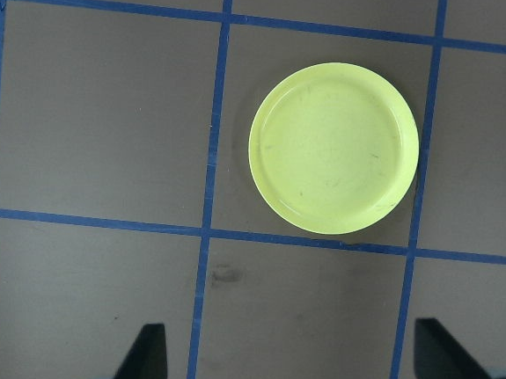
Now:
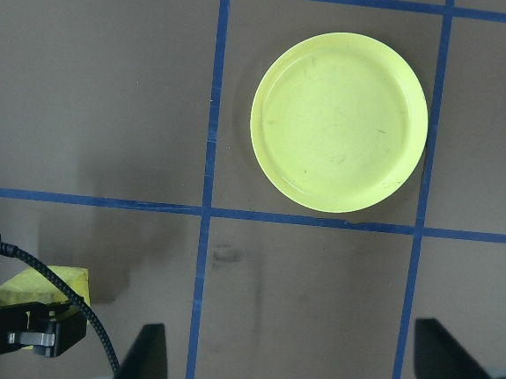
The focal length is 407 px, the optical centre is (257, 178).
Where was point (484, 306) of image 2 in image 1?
[476, 325]
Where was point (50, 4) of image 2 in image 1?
[58, 35]
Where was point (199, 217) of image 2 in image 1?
[199, 238]
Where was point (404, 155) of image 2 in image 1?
[396, 178]
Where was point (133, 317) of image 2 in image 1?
[133, 336]
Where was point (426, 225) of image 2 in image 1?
[418, 246]
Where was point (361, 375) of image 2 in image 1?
out of view
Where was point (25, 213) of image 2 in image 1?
[30, 234]
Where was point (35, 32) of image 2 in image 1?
[43, 61]
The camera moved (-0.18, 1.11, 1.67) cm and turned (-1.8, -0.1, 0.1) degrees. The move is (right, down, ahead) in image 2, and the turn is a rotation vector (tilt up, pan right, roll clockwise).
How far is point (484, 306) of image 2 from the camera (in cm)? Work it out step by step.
Match in image 1: (476, 325)
Lens distortion: small
With the camera's turn undone = (476, 325) rotated by (1.8, 0.1, -0.1) degrees = (475, 310)
Shift in x = 475 − 484 = -9 px, too small to triangulate
Depth ≈ 46.8 cm
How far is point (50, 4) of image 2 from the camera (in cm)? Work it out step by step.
Match in image 1: (58, 35)
Lens distortion: small
With the camera's turn undone = (58, 35) rotated by (1.8, 0.1, -0.1) degrees = (56, 21)
Shift in y = 21 − 4 = 17 px
Pixels from centre = 21 − 178 = -157 px
Depth = (focal length × move down − pixels from centre × move ahead) / shift = (407 × 1.11 − (-157) × 1.67) / 17 = (451.77 − (-262.19)) / 17 = 713.96 / 17 = 42.0 cm
